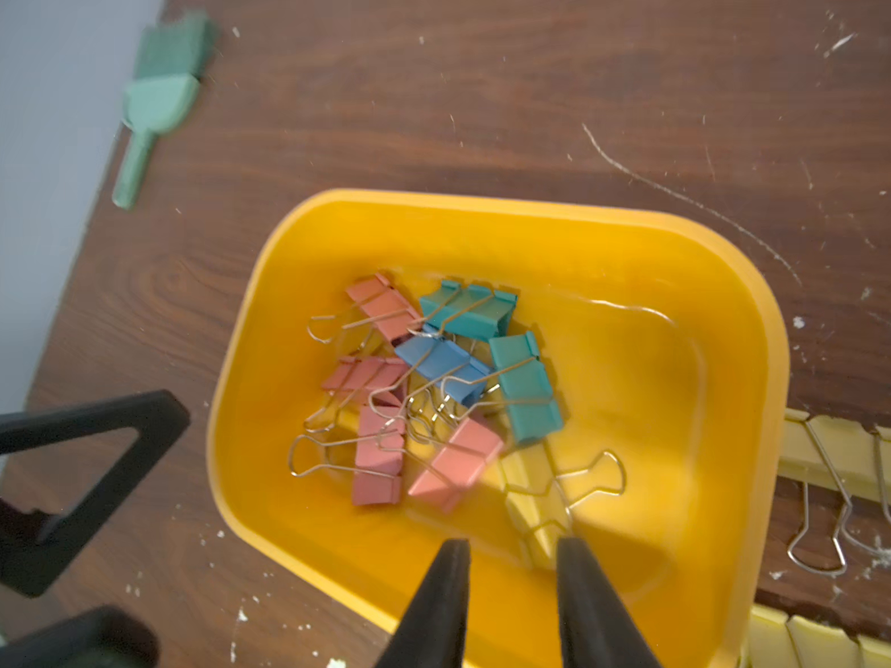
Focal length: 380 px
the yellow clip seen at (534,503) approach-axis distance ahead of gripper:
7.8 centimetres
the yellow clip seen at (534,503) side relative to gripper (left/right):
right
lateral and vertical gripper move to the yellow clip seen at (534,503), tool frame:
right by 2.0 centimetres and down by 6.6 centimetres
